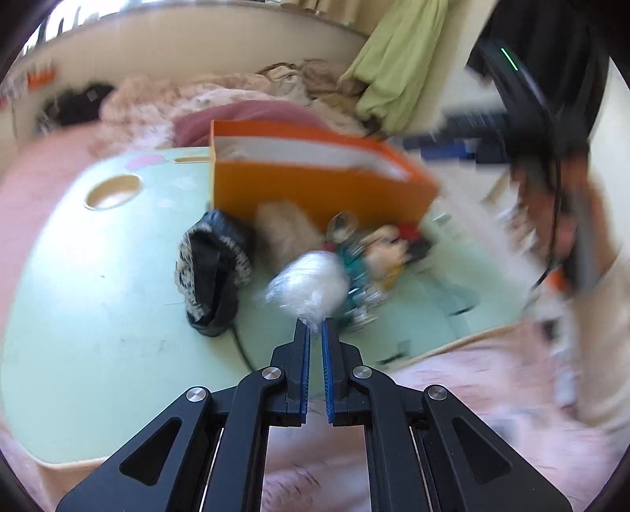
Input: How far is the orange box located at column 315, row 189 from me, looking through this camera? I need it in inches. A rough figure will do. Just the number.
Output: 7
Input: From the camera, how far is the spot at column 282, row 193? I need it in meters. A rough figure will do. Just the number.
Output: 0.17
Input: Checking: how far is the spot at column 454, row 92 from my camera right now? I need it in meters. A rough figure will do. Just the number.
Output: 0.71
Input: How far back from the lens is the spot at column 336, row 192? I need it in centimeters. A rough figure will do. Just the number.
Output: 19
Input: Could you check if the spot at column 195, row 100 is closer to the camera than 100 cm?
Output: yes
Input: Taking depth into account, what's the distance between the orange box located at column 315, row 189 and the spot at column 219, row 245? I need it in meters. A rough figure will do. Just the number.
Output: 0.09
